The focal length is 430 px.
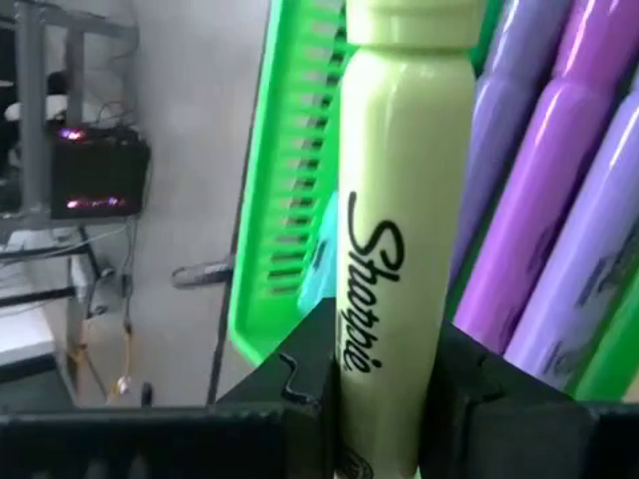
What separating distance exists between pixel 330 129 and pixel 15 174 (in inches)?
114.11

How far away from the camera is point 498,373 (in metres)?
0.067

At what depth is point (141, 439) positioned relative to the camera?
37mm

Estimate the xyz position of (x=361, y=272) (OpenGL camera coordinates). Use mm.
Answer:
(6, -5, -63)

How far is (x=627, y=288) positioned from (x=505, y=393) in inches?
2.63

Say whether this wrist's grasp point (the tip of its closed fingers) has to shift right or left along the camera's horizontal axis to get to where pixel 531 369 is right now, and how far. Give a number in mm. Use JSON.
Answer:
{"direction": "right", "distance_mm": 45}

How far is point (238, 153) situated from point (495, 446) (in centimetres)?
181.1

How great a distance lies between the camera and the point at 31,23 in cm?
210.6

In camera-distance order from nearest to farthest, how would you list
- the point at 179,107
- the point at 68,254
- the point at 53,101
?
the point at 179,107 → the point at 53,101 → the point at 68,254

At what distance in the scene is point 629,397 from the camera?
119mm

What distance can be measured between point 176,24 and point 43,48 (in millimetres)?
704

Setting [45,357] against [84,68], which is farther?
[45,357]

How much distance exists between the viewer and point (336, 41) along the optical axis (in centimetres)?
13.0

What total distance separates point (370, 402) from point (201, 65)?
2.101 m

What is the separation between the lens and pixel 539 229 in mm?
117

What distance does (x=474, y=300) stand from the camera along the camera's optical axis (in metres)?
0.130

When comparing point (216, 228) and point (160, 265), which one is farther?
point (160, 265)

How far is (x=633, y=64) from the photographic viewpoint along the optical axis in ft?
0.327

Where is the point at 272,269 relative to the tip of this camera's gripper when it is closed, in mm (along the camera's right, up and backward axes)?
(-30, 8, -43)

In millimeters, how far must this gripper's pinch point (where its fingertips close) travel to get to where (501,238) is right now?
45

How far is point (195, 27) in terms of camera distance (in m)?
1.947

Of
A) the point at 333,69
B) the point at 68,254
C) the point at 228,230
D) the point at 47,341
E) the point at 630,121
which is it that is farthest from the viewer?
the point at 47,341

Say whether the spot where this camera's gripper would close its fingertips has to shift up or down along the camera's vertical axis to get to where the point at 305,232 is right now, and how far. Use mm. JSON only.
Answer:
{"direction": "up", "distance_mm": 21}

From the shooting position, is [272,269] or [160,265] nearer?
[272,269]

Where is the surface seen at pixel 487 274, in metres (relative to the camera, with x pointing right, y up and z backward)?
(0.050, -0.010, -0.126)

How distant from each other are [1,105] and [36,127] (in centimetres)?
29.6

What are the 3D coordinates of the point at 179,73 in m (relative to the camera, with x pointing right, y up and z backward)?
(-0.681, 0.804, -2.106)
